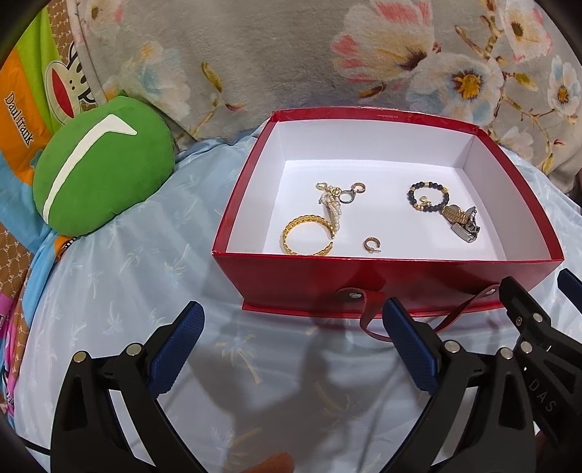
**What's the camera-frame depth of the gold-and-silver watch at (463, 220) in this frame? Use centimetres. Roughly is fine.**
Around 22 centimetres.

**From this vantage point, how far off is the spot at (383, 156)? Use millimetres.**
Around 317 millimetres.

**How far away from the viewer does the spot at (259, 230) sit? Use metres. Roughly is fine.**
Around 0.23 metres.

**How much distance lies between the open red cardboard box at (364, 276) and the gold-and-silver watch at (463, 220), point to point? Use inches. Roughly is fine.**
Around 8 inches.

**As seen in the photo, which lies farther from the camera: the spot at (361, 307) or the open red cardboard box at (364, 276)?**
The spot at (361, 307).

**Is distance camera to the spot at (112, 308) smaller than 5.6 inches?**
Nope.

